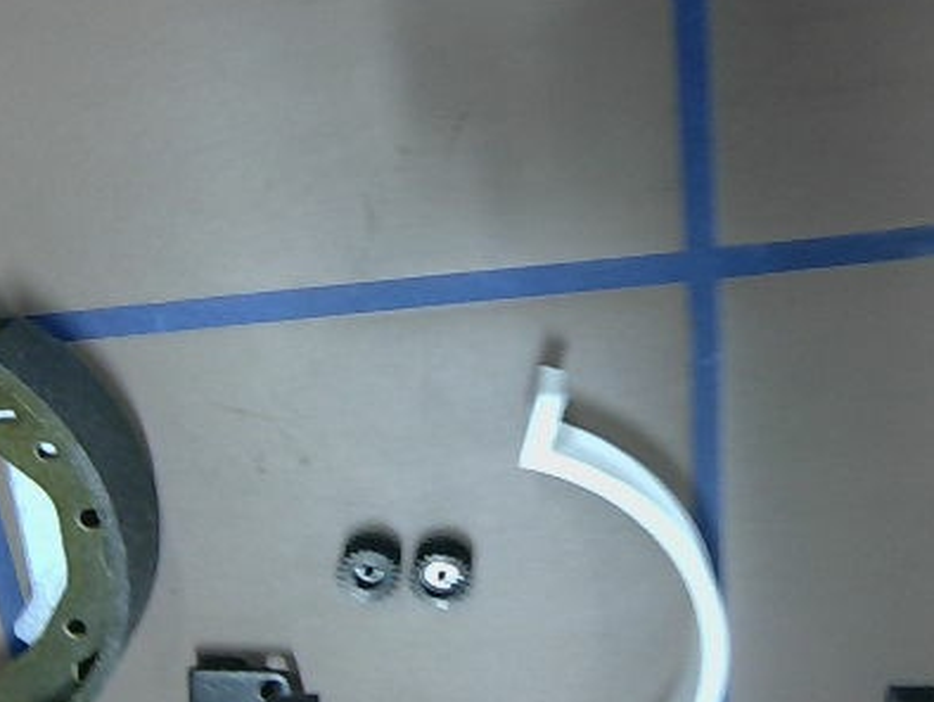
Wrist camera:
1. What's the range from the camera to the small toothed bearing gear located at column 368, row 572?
37.2 cm.
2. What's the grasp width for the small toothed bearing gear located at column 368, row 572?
2.1 cm.
